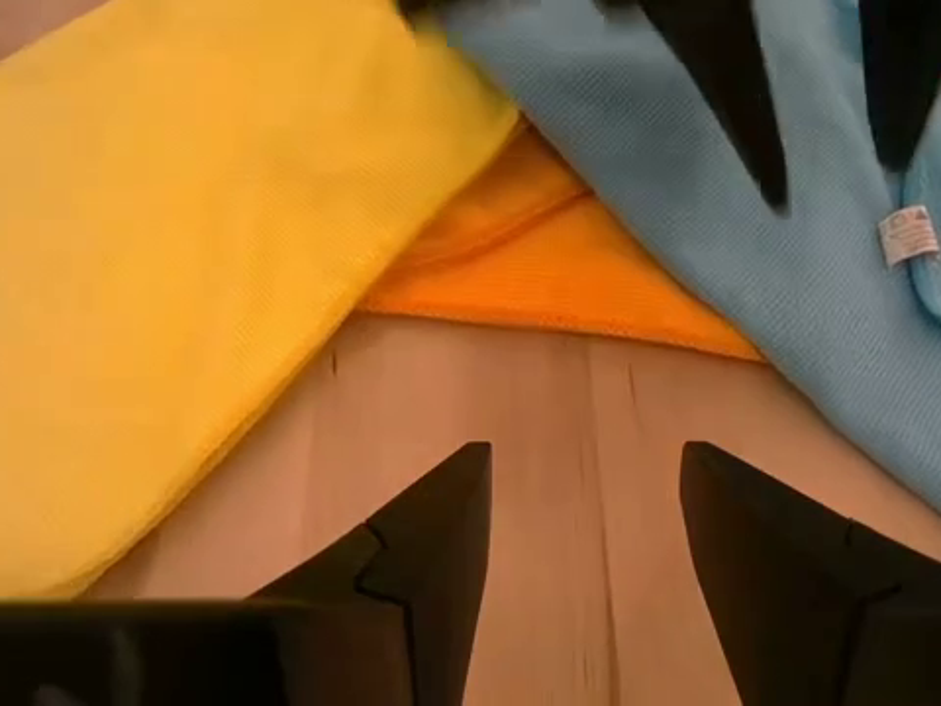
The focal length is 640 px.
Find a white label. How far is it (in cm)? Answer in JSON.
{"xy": [908, 234], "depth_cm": 23.8}
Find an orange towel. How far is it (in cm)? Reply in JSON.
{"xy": [561, 265], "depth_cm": 23.3}
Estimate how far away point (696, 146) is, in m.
0.23
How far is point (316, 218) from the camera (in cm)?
22.1
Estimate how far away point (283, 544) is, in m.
0.19
